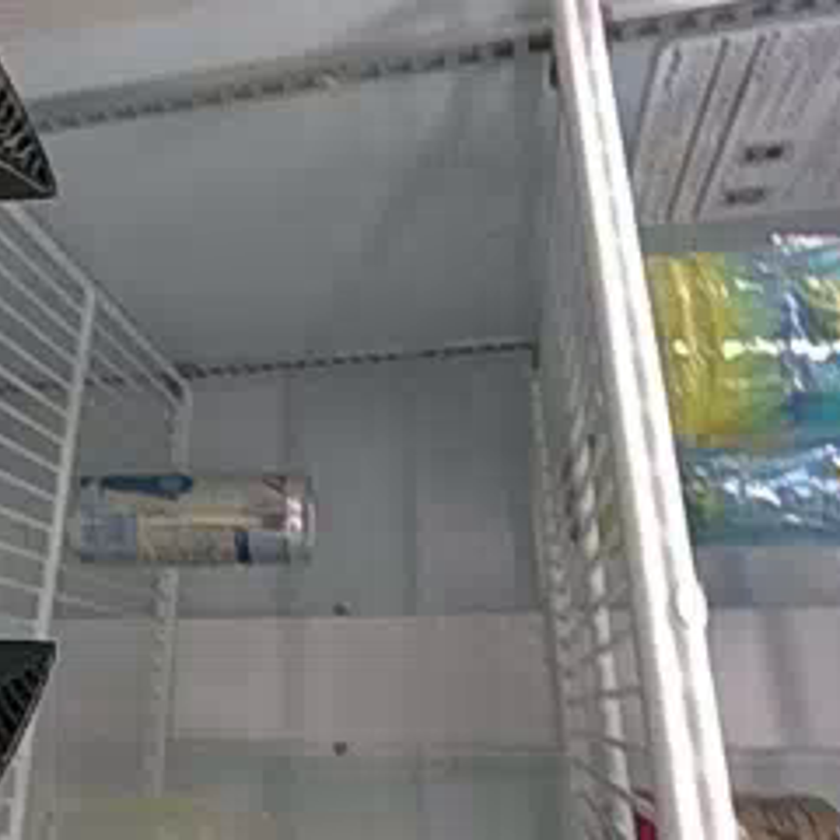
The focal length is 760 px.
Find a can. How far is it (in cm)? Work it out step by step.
Position in the image: (155, 516)
Edge pixels: (78, 519), (313, 519)
Size in pixels = 313 − 78 = 235 px
Actual size ≈ 12.9 cm
Depth = focal length × actual size ÷ size in pixels = 760 × 12.9 ÷ 235 = 41.7 cm
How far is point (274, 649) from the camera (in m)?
0.54
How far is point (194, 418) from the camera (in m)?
0.63
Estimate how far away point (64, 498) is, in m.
0.42
